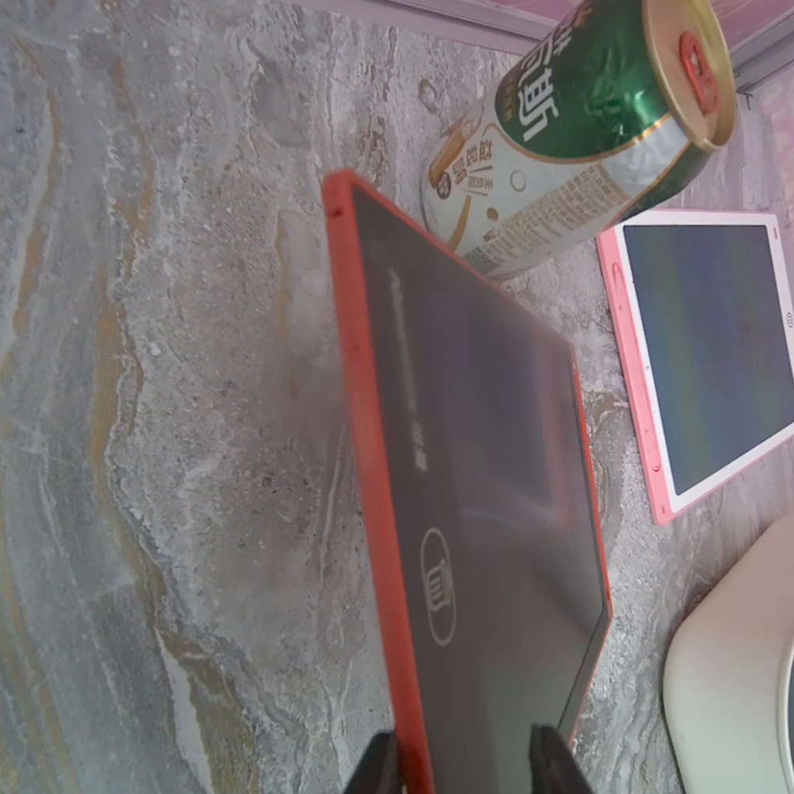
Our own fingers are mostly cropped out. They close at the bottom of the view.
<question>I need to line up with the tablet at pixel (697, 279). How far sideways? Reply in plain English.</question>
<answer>That's 169 millimetres to the right.</answer>
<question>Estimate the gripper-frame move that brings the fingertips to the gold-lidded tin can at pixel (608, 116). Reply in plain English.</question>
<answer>You'd move 43 millimetres to the right, 101 millimetres up and 126 millimetres forward.</answer>
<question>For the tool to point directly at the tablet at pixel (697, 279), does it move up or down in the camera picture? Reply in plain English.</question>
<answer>Go up.</answer>
